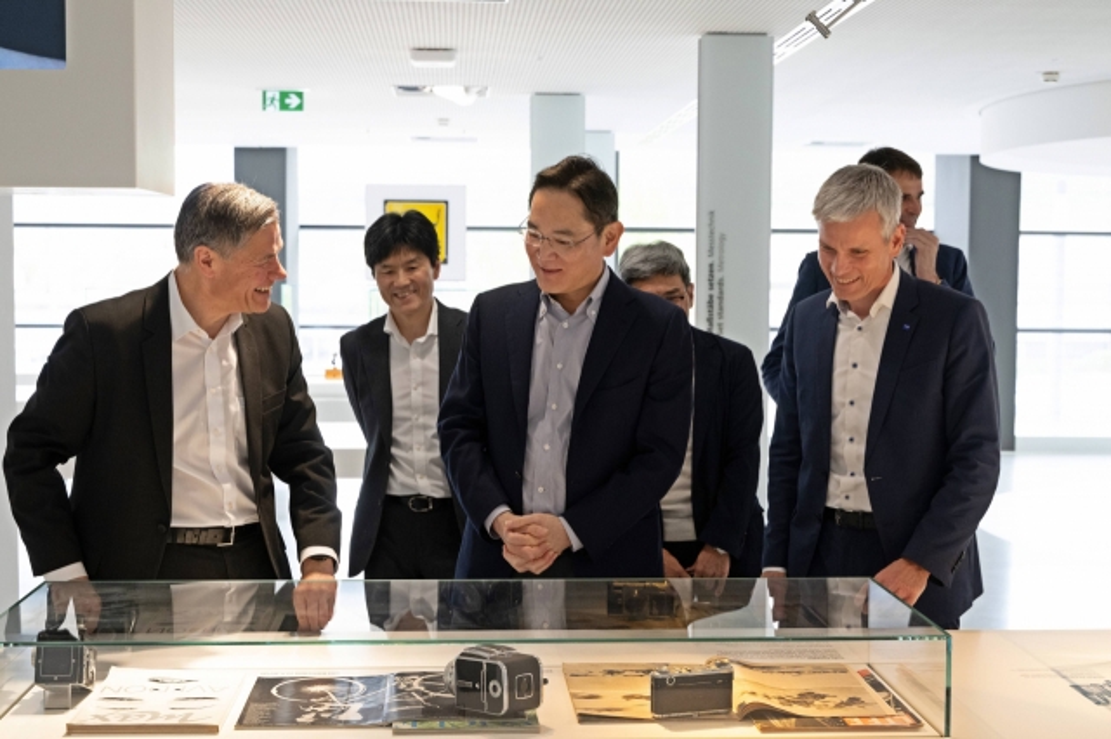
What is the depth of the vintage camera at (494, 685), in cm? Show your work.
Endpoints: (444, 679), (543, 679)
True size ≈ 16.7 cm
Size in the image = 543 - 444 = 99 px
Focal length ≈ 1250 px
Depth = focal length · true size / size in the image = 1250 · 16.7 / 99 = 210.9 cm
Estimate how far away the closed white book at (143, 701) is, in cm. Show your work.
Endpoints: (82, 701), (235, 700)
True size ≈ 26.2 cm
Size in the image = √((235 - 82)² + (701 - 700)²) = 153 px
Depth = focal length · true size / size in the image = 1250 · 26.2 / 153 = 214.1 cm
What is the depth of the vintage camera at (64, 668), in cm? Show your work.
Endpoints: (61, 628), (61, 709)
True size ≈ 13.9 cm
Size in the image = 709 - 628 = 81 px
Depth = focal length · true size / size in the image = 1250 · 13.9 / 81 = 214.5 cm
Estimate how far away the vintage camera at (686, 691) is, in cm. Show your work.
Endpoints: (650, 693), (732, 689)
True size ≈ 14.2 cm
Size in the image = √((732 - 650)² + (693 - 689)²) = 82 px
Depth = focal length · true size / size in the image = 1250 · 14.2 / 82 = 216.5 cm
